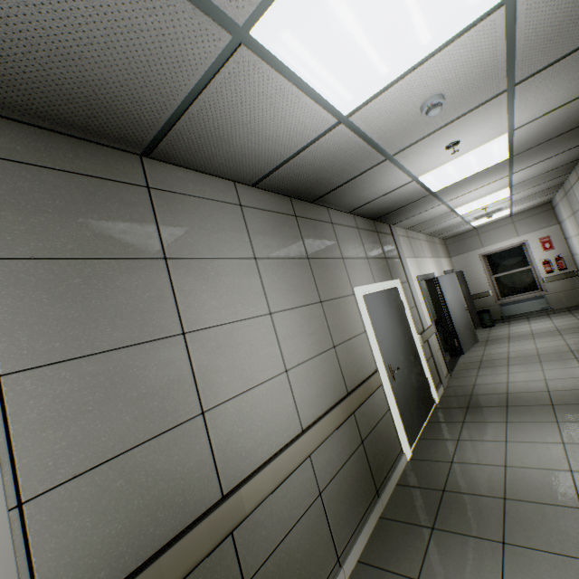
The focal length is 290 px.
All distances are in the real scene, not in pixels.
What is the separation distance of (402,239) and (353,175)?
3.62m

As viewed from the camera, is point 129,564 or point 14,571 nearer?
point 14,571

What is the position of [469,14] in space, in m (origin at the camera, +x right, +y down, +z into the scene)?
(0.94, -1.45, 1.52)

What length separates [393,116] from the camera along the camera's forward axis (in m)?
2.22

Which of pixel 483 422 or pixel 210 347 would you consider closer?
pixel 210 347

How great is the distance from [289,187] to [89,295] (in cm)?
207

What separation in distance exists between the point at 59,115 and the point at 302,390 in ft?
7.74

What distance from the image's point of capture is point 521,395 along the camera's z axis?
4.31 metres

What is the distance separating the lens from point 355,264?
4020mm

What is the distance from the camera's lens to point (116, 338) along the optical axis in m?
1.49

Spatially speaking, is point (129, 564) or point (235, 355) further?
point (235, 355)

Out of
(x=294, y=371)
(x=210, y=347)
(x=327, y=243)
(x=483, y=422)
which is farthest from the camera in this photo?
(x=483, y=422)

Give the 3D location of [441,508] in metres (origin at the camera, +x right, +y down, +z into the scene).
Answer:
(1.38, 1.99, 2.63)

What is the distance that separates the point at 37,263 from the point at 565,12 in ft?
10.4

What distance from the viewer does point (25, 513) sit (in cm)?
109

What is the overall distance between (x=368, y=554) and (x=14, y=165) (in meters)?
3.52

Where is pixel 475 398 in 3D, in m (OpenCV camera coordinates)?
(2.99, 1.75, 4.66)

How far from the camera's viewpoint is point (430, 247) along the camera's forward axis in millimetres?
8242

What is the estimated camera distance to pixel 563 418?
3.46 m

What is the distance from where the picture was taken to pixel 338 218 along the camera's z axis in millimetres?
4016

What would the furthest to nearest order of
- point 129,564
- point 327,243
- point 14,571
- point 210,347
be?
point 327,243 → point 210,347 → point 129,564 → point 14,571

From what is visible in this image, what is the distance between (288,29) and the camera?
133 cm

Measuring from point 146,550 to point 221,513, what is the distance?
0.38m
